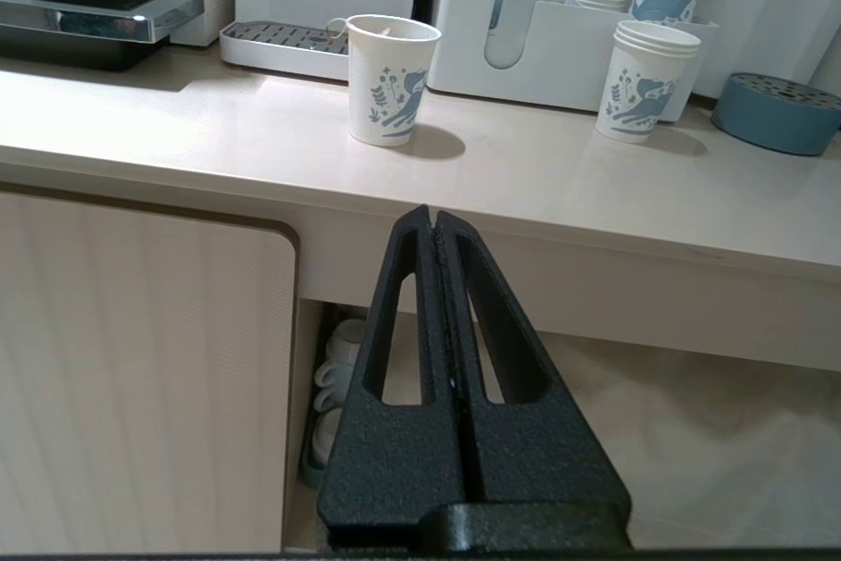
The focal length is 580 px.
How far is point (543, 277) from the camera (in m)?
0.44
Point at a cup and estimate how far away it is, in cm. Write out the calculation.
Pixel: (376, 97)
Edge pixels: (353, 137), (388, 16)
Size in the image = sqrt((388 - 353)^2 + (137 - 16)^2) = 126 px
True size: about 10.4 cm
Distance from the camera = focal length * true size / size in the image = 580 * 10.4 / 126 = 47.9 cm
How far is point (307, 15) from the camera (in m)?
0.65
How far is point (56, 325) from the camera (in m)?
0.48
